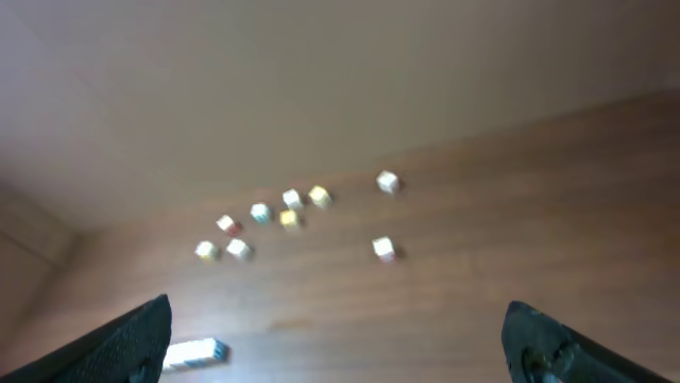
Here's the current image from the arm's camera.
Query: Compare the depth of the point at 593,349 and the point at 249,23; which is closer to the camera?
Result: the point at 593,349
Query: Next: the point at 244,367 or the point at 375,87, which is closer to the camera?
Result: the point at 244,367
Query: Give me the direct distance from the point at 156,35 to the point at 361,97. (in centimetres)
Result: 40.2 cm
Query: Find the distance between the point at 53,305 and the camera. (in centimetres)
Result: 86.3 cm
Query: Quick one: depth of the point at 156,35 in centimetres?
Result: 62.0 cm
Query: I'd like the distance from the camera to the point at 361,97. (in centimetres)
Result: 72.1 cm
